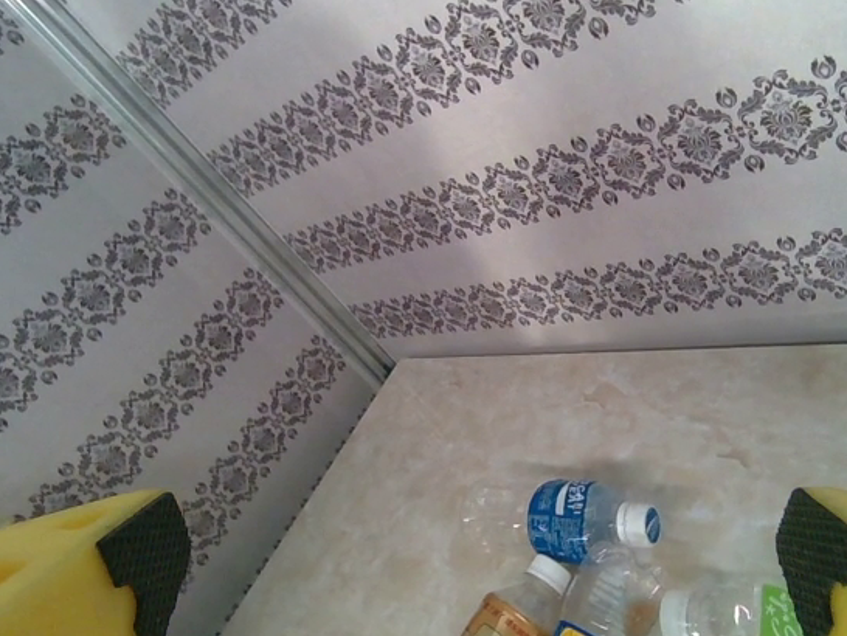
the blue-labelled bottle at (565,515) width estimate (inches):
2
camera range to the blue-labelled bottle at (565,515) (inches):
18
